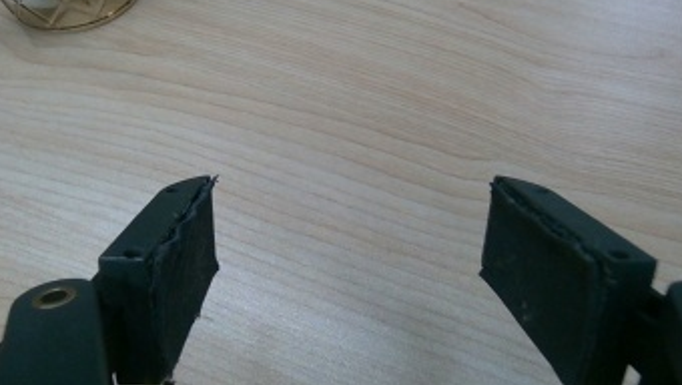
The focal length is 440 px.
The picture puts point (79, 87) at a depth of 189 mm.
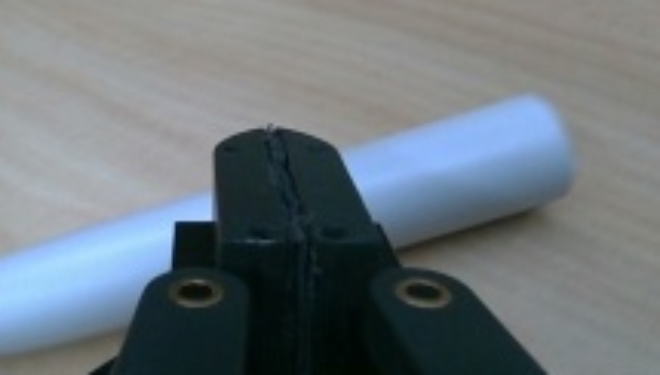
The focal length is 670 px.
The picture puts point (489, 185) at a depth of 159 mm.
